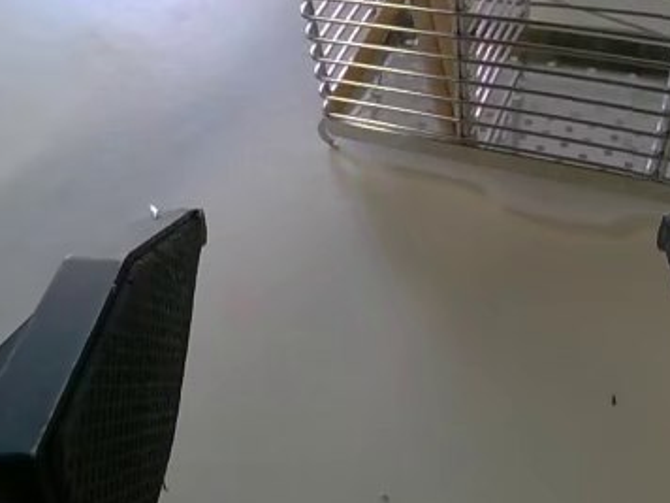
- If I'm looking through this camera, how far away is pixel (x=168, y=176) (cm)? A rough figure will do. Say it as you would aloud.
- Thirty-four centimetres.
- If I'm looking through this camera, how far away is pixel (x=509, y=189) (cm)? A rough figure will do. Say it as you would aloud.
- Thirty centimetres.
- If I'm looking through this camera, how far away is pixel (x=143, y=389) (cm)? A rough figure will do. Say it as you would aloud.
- Eight centimetres.
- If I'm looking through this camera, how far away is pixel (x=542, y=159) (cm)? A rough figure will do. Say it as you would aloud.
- Thirty centimetres.
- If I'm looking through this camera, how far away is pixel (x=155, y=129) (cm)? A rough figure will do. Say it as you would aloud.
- Thirty-seven centimetres.
